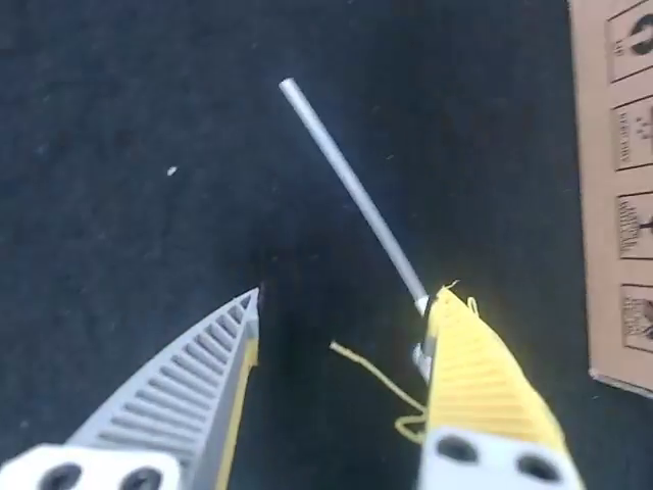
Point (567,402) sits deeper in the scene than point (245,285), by one inch.
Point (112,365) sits five inches from the camera.
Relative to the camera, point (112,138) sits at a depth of five inches.
